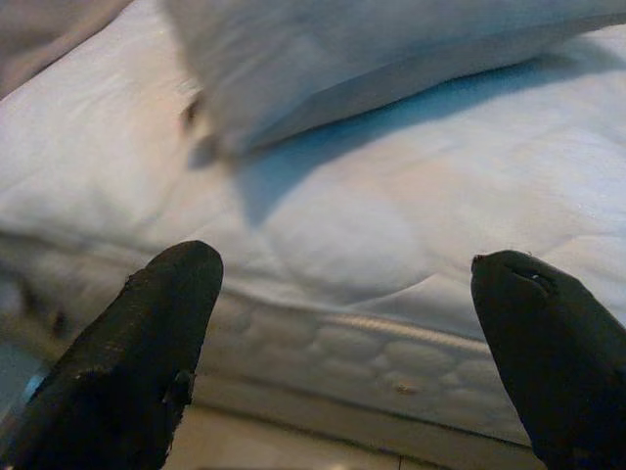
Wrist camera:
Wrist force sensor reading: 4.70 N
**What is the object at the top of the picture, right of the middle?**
It is a grey-blue pillow.

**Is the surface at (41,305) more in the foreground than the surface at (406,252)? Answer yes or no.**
no

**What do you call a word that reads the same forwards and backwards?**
It is called a palindrome.

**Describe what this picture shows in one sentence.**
Two dark gripper fingers reach toward the edge of a pale quilted mattress with a grey-blue pillow lying on it.

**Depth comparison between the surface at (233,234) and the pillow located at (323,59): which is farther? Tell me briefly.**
The surface at (233,234) lies farther out.

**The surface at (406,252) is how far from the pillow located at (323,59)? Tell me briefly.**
About 6.1 inches apart.

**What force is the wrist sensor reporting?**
4.70 N

